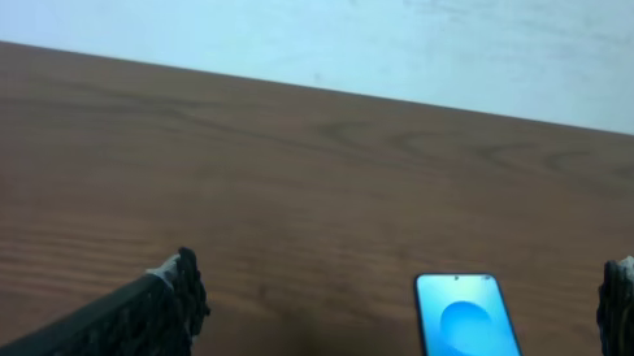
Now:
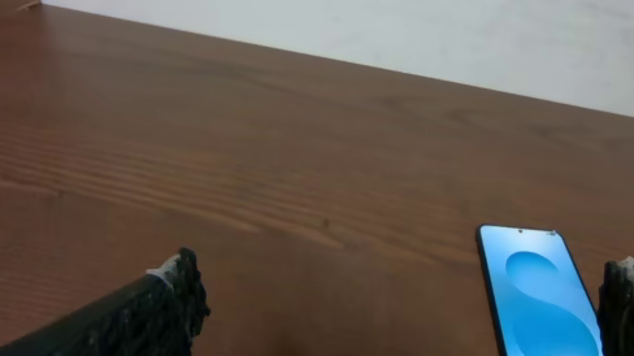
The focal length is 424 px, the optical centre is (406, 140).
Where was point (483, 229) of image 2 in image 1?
[421, 280]
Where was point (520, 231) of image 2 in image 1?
[456, 279]
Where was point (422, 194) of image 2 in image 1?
[362, 242]
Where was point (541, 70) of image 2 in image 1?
[483, 85]
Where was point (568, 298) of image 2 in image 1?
[498, 349]
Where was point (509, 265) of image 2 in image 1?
[444, 320]
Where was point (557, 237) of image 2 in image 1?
[492, 280]
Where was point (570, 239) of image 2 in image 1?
[506, 280]
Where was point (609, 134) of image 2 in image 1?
[549, 148]
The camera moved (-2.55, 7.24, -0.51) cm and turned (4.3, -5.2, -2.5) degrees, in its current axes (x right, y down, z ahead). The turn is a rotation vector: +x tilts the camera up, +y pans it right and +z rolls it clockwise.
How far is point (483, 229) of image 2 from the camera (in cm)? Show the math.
Match in image 1: (421, 280)
Lens distortion: small
Without the rotation = (421, 280) rotated by (-4.3, 5.2, 2.5) degrees = (454, 319)
Parallax in y = 319 - 229 = 90 px
Pixels from centre = 319 - 140 = 179 px
Depth = (focal length · move down - pixels from centre · move ahead) / parallax = (424 · 7.24 - 179 · (-0.51)) / 90 = (3069.76 - (-91.29)) / 90 = 3161.05 / 90 = 35.1 cm
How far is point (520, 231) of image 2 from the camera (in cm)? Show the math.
Match in image 1: (456, 279)
Lens distortion: small
Without the rotation = (456, 279) rotated by (-4.3, 5.2, 2.5) degrees = (490, 321)
Parallax in y = 321 - 231 = 90 px
Pixels from centre = 321 - 140 = 181 px
Depth = (focal length · move down - pixels from centre · move ahead) / parallax = (424 · 7.24 - 181 · (-0.51)) / 90 = (3069.76 - (-92.31)) / 90 = 3162.07 / 90 = 35.1 cm
